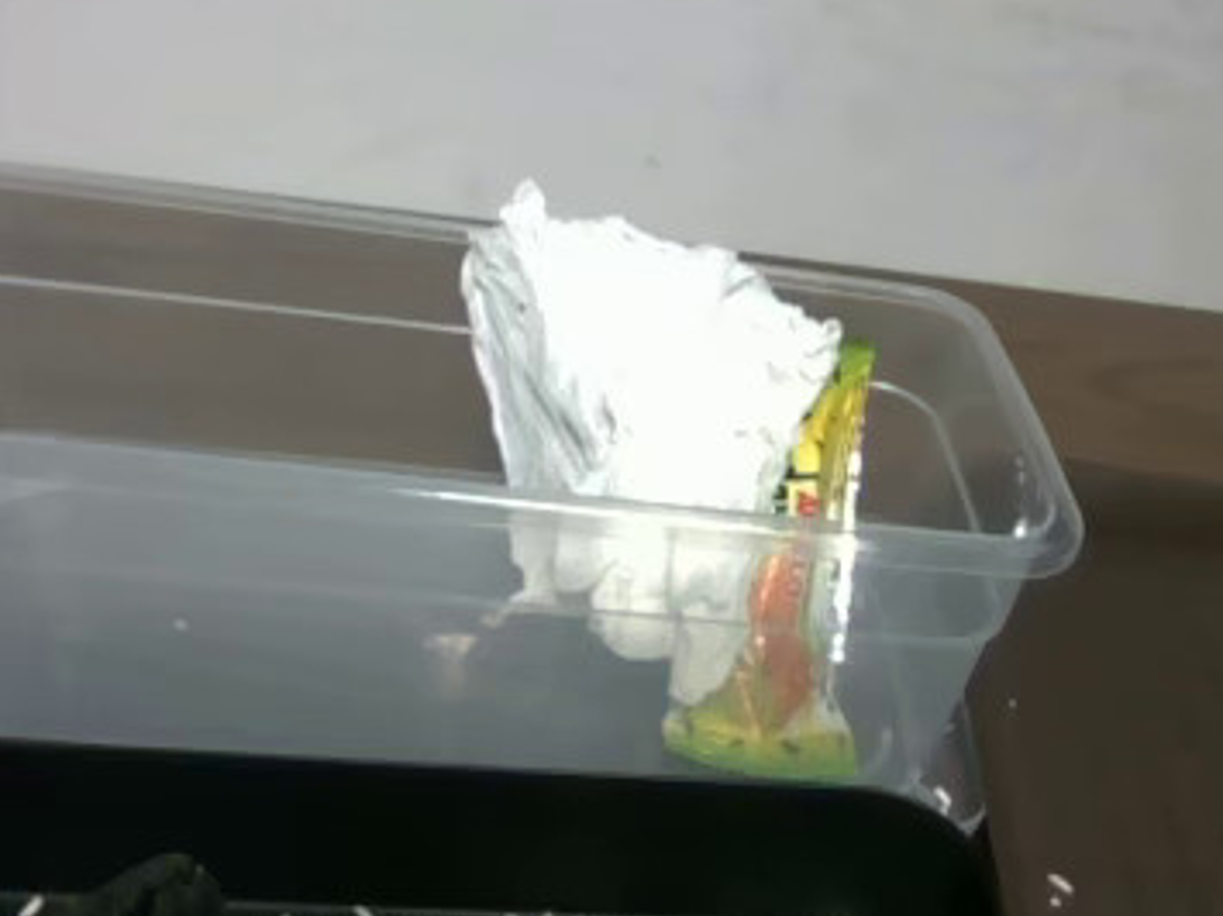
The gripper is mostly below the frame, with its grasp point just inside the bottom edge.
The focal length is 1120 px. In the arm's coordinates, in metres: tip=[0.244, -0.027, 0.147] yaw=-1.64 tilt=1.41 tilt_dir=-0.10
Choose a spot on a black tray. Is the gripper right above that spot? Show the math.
Black tray: at (304, 841)
Going straight down, the gripper lands: below the picture
Offset right in the picture ≈ -0.072 m
Offset up in the picture ≈ 0.106 m
Picture right, in the arm's axes = (cos(yaw), sin(yaw)) = (cos(-1.64), sin(-1.64)) = (-0.069, -0.998)
Picture up, in the arm's axes = (-sin(yaw), cos(yaw)) = (0.998, -0.069)
Move = offset right * picture right + offset up * picture up = -0.072 * (-0.069, -0.998) + 0.106 * (0.998, -0.069) = (0.111, 0.065) m
Goal = tip + move = (0.244, -0.027) + (0.111, 0.065) = (0.355, 0.038) m
Length of the move = sqrt(0.111^2 + 0.065^2) = 0.129 m
Lined up (within 0.02 m)? 0.129 >= 0.02, so no
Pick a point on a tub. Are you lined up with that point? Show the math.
Tub: at (25, 442)
Going straight down, the gripper lands: below the picture
Offset right in the picture ≈ -0.128 m
Offset up in the picture ≈ 0.127 m
Picture right, in the arm's axes = (cos(yaw), sin(yaw)) = (cos(-1.64), sin(-1.64)) = (-0.069, -0.998)
Picture up, in the arm's axes = (-sin(yaw), cos(yaw)) = (0.998, -0.069)
Move = offset right * picture right + offset up * picture up = -0.128 * (-0.069, -0.998) + 0.127 * (0.998, -0.069) = (0.136, 0.119) m
Goal = tip + move = (0.244, -0.027) + (0.136, 0.119) = (0.380, 0.092) m
Length of the move = sqrt(0.136^2 + 0.119^2) = 0.181 m
Lined up (within 0.02 m)? 0.181 >= 0.02, so no
